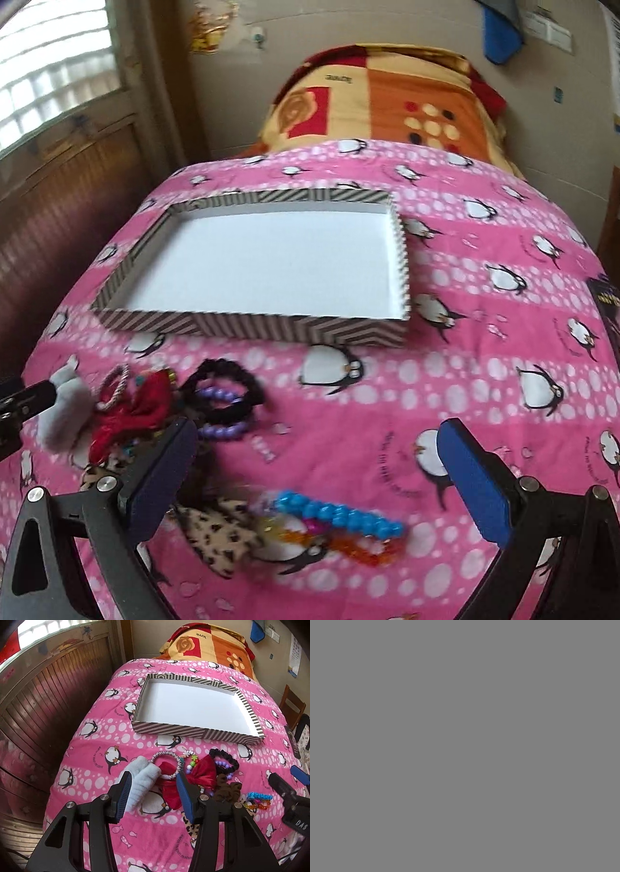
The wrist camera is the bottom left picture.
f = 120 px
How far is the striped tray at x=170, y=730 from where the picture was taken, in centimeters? approx. 23.4 centimeters
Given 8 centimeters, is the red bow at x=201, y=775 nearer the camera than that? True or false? false
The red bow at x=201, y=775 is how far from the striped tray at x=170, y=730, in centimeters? approx. 10.4 centimeters
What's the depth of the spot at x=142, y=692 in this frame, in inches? approx. 11.5 inches
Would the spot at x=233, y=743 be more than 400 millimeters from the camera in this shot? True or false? false
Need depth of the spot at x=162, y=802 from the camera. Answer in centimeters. approx. 18.2 centimeters
